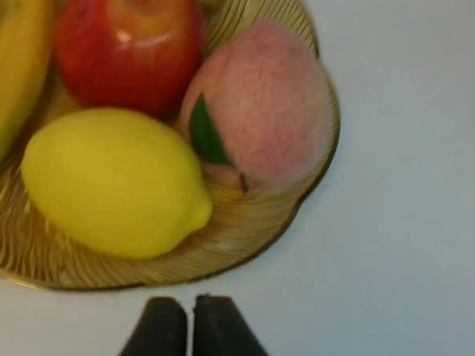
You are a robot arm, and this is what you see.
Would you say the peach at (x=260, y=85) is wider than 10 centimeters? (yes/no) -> no
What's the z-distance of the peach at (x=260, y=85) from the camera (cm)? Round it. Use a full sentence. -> The range from the camera to the peach at (x=260, y=85) is 31 centimeters.
